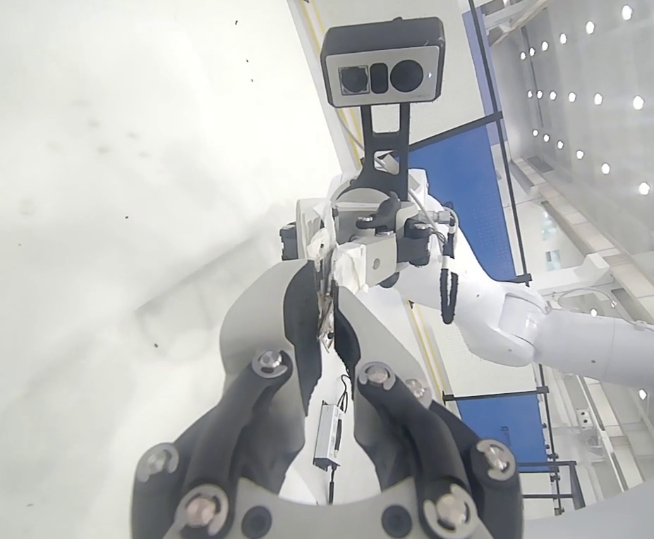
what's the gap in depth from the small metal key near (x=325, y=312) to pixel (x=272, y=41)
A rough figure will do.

About 0.4 m

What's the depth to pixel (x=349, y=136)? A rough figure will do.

About 3.0 m

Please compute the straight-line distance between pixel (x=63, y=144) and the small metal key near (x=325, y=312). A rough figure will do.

About 0.2 m

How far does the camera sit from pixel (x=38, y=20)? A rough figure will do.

About 0.2 m

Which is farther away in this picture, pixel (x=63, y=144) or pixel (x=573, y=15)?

Pixel (x=573, y=15)

